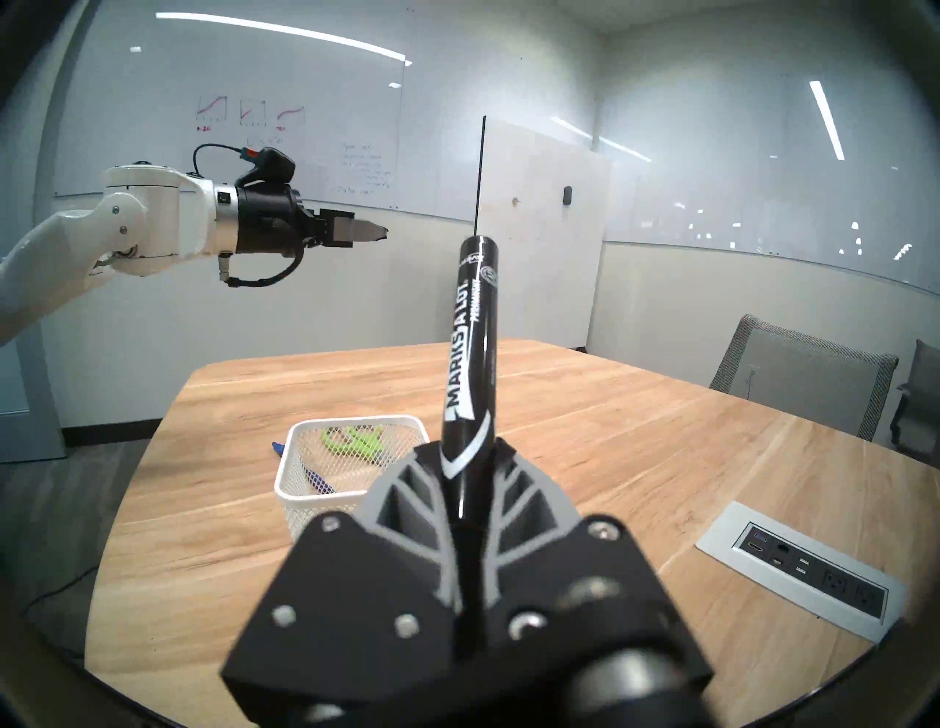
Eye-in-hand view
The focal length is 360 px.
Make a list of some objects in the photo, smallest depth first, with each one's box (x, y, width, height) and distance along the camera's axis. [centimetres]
- white mesh basket: [274, 415, 155, 127]; 27.5 cm
- green object: [321, 426, 63, 37]; 27.9 cm
- whiteboard: [54, 0, 546, 220]; 182.4 cm
- whiteboard: [477, 117, 133, 230]; 232.4 cm

